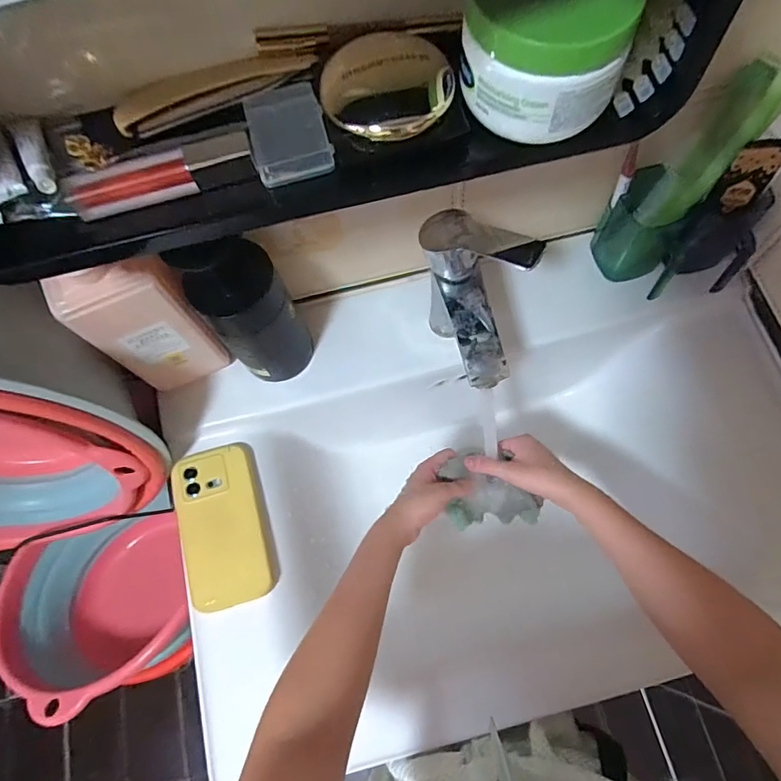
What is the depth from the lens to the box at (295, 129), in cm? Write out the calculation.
Edges: (276, 89), (301, 181)
Real span across the line of sight ≈ 5.9 cm
Apparent span = √((301 − 276)² + (181 − 89)²) = 95 px
Focal length ≈ 470 px
Distance from the camera = focal length × real span ÷ apparent span = 470 × 5.9 ÷ 95 = 29.2 cm
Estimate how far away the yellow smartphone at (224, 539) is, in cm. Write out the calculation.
Edges: (205, 450), (236, 606)
Real span across the line of sight ≈ 17.2 cm
Apparent span = √((236 − 205)² + (606 − 450)²) = 159 px
Distance from the camera = focal length × real span ÷ apparent span = 470 × 17.2 ÷ 159 = 50.8 cm
